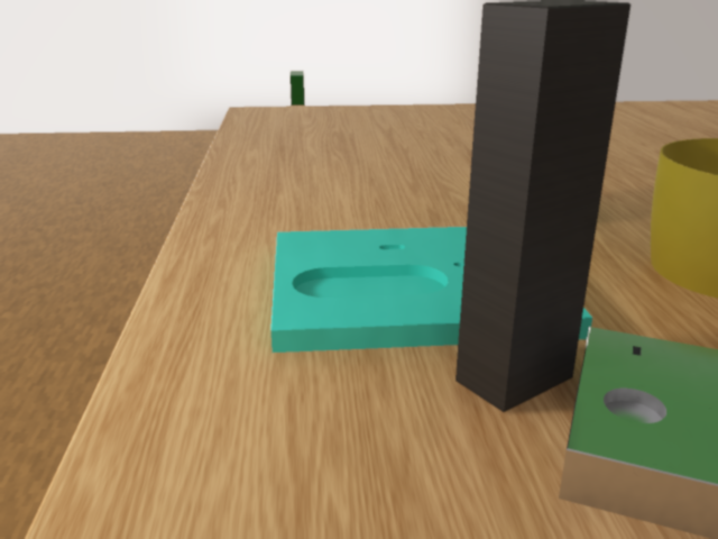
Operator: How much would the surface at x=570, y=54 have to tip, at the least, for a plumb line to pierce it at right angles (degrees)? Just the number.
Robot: 90
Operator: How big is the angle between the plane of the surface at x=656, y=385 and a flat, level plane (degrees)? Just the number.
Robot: 0
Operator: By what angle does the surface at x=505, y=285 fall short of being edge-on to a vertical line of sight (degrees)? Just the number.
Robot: 0
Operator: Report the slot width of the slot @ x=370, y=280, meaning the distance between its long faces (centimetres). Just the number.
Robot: 5
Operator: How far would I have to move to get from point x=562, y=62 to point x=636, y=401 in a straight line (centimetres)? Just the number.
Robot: 16
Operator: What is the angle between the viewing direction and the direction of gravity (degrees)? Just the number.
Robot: 66
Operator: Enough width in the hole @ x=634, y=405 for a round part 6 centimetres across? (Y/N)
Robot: N
